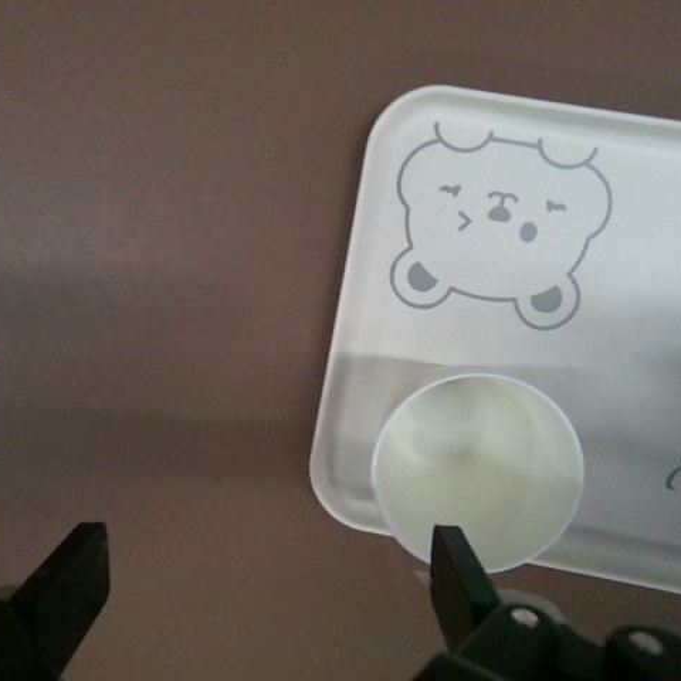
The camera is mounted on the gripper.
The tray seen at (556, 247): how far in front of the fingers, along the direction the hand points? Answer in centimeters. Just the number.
11.4
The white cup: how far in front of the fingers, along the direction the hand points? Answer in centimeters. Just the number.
11.8
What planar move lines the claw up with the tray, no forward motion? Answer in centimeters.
right 13.4; up 10.1
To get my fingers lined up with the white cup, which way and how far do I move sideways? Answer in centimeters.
right 9.9
